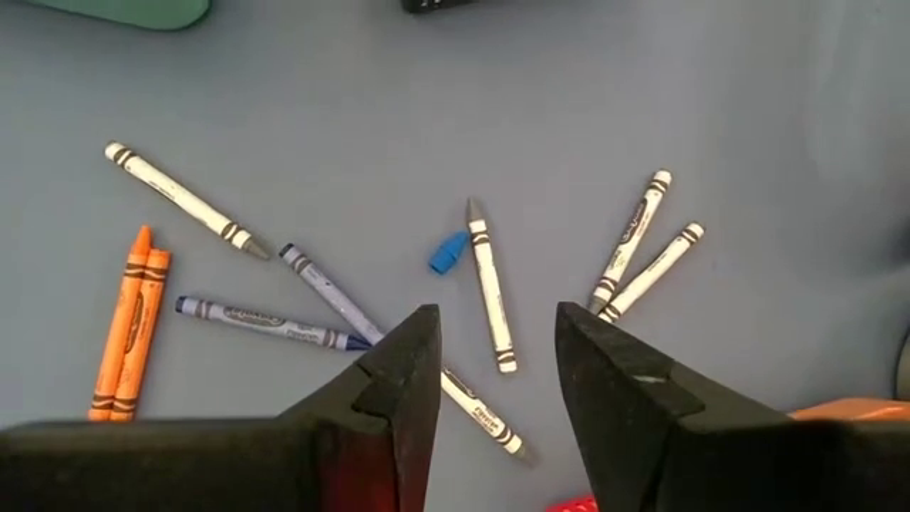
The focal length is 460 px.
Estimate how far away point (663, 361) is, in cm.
7.5
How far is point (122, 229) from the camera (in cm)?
22.0
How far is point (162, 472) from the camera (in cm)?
3.5
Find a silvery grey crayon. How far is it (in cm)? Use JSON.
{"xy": [292, 255], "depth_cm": 22.2}
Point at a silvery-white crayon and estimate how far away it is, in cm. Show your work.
Position in the image: (131, 162)
Endpoints: (107, 145), (268, 257)
Apparent size = sqrt((268 - 107)^2 + (257 - 145)^2) = 196 px
Actual size ≈ 9.1 cm
Depth = focal length * actual size / apparent size = 460 * 9.1 / 196 = 21.4 cm
